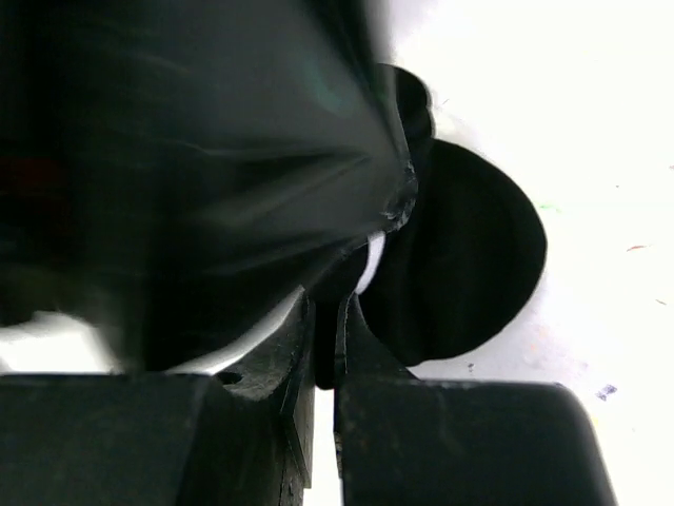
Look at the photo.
What distance is the spot at 514,84 from the camera at, in inches? Answer: 5.4in
Can you tell how far the spot at 368,284 is from the camera, in inches? Answer: 5.7in
How much distance lies between the spot at 368,284 and the spot at 438,286, point to point, in inches? Answer: 1.0in
For this image, determine the depth of the spot at 438,286. I need it in inches. Answer: 5.8in
How far from the camera would you say the spot at 541,37 is, in inches? Answer: 5.2in
Tell me how far into the scene the spot at 444,308 sits, measured from the camera. I need it in inches. Answer: 5.8in
